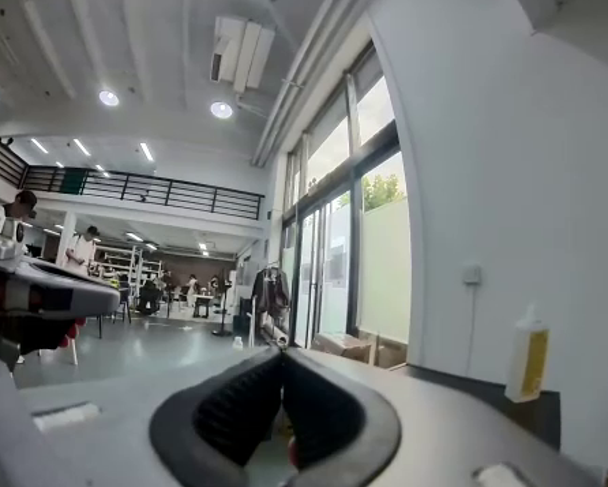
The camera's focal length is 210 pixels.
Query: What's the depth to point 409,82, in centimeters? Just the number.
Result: 132.9
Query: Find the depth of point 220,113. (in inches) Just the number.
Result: 160.4
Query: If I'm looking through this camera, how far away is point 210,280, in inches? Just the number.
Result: 226.3
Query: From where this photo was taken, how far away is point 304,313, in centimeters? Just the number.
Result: 313.4
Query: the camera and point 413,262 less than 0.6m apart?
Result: nope
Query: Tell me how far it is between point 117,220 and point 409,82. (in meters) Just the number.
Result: 5.975
